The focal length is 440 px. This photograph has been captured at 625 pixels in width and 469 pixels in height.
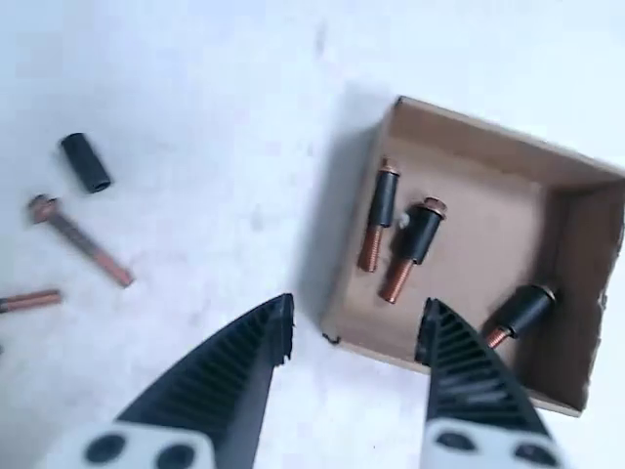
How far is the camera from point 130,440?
0.245 ft

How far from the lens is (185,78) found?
0.290m

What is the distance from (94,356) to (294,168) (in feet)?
0.562

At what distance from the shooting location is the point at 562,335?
0.919 ft

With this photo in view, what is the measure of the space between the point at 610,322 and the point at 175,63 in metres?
0.343

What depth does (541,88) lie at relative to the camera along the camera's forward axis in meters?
0.313

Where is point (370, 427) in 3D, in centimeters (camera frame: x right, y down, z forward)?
(4.0, 12.8, 28.4)

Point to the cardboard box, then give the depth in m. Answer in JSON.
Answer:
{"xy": [488, 157], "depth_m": 0.295}

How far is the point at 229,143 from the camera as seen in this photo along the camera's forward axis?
0.290 m

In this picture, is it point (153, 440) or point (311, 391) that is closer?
point (153, 440)

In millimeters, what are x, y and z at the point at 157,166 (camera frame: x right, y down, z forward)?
(-97, -39, 285)

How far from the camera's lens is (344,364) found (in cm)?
28.6

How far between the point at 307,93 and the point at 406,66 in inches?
2.81

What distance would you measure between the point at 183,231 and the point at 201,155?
0.165ft

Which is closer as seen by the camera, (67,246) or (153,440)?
(153,440)

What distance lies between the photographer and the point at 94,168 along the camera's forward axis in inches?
10.54

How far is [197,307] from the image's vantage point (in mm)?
281
